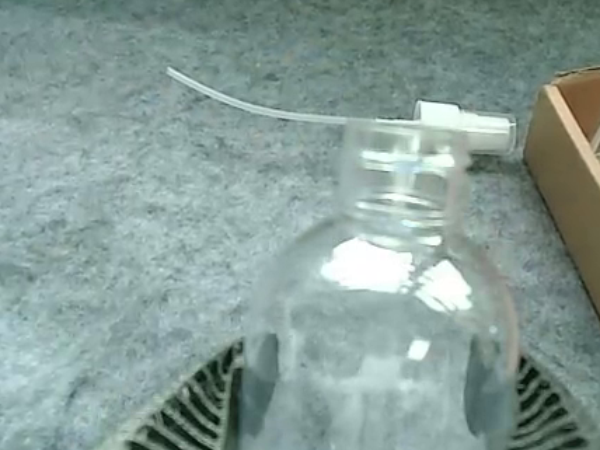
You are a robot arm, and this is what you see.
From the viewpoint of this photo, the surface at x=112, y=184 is 10.6 inches away.
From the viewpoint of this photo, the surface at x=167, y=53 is 12.4 inches away.
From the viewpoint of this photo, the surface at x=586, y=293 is 9.1 inches away.
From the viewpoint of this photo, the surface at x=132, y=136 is 11.2 inches away.
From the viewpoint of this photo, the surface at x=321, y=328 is 4.8 inches away.
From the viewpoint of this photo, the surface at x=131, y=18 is 13.0 inches away.
